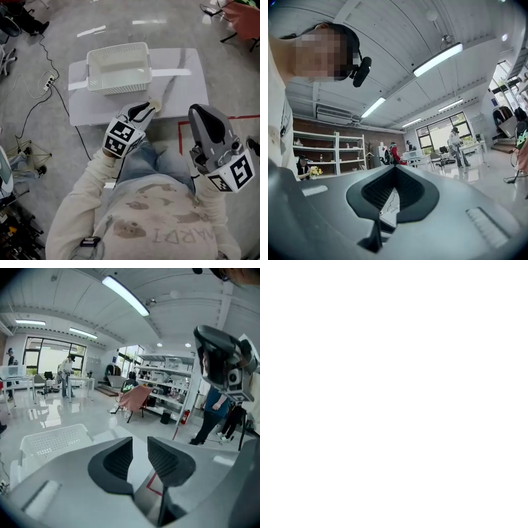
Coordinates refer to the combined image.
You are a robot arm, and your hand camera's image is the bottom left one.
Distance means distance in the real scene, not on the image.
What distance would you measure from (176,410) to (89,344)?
5.708 meters

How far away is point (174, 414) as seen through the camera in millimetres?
2004

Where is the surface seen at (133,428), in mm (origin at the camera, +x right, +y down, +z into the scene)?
(54, 619, 1495)

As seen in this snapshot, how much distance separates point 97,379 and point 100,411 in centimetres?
334.1

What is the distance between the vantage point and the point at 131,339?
3.018m

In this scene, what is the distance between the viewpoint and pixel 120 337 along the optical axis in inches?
121.37

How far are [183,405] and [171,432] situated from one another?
0.741 metres

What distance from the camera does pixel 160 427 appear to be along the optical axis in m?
1.622

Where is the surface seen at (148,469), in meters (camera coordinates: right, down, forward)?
(0.101, 0.455, 0.369)

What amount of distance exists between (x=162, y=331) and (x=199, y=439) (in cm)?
328.6

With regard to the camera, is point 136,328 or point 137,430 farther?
point 136,328

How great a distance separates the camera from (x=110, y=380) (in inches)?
178.95

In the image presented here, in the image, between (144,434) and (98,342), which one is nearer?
(144,434)

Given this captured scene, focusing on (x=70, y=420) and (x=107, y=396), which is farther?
(x=107, y=396)

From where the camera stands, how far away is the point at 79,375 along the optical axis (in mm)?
4413

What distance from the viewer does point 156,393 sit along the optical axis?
2270mm

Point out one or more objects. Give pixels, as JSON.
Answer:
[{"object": "basket", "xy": [52, 440]}]

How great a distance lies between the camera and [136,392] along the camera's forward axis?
1489 millimetres
